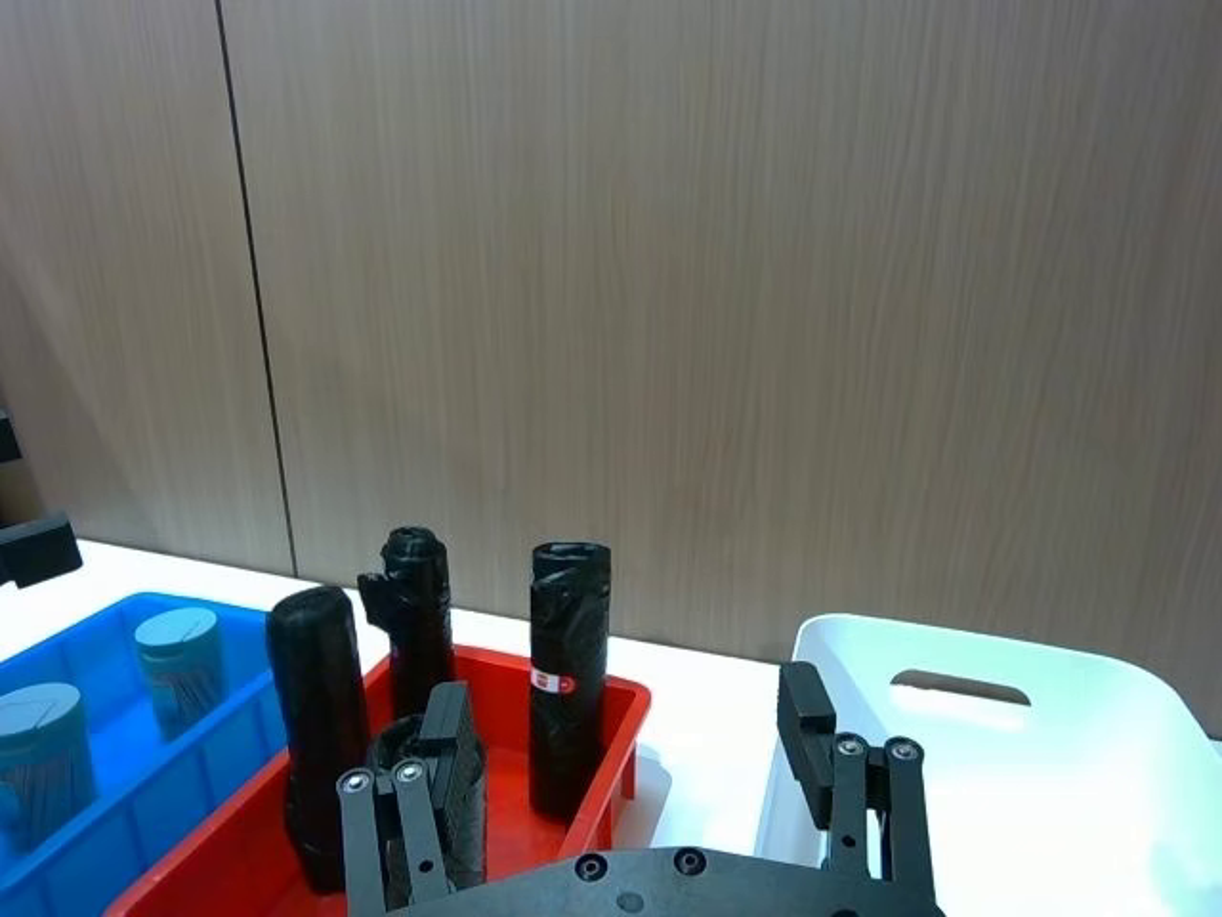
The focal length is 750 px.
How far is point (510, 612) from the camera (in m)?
0.68
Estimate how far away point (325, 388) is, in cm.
66.4
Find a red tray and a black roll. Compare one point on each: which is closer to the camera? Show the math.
Red tray: at (235, 864), depth: about 36.3 cm
Black roll: at (569, 591), depth: about 41.3 cm
Comparison: 36.3 < 41.3
Answer: red tray
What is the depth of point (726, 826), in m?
0.45
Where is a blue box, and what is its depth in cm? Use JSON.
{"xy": [159, 788], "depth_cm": 39.0}
